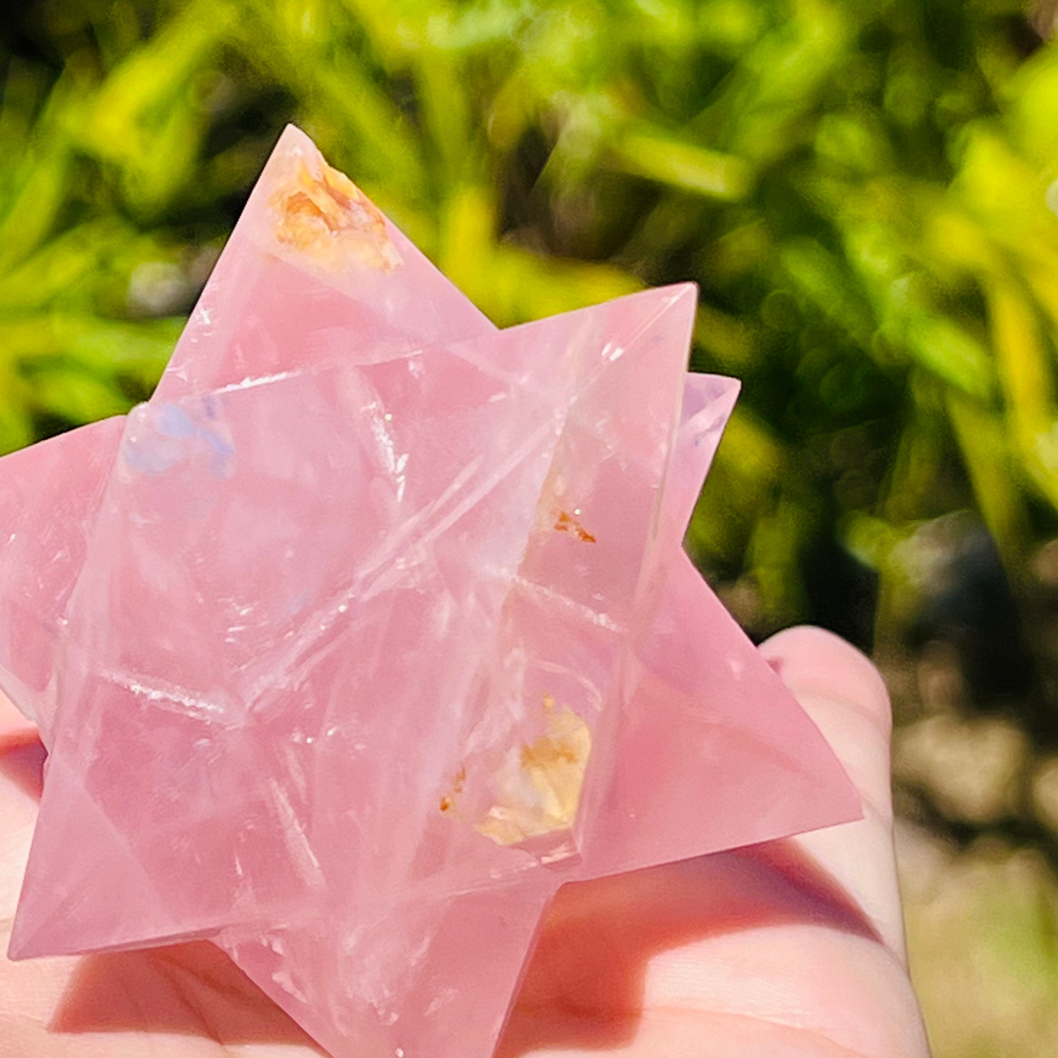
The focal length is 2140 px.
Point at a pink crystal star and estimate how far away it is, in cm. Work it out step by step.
Location: (365, 636)
Edge pixels: (166, 374), (565, 882)
Size in the image = √((565 - 166)² + (882 - 374)²) = 646 px
Real size ≈ 4.8 cm
Distance from the camera = focal length · real size / size in the image = 2140 · 4.8 / 646 = 15.9 cm
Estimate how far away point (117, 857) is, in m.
0.16
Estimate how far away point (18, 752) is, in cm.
19.0
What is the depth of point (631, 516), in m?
0.16
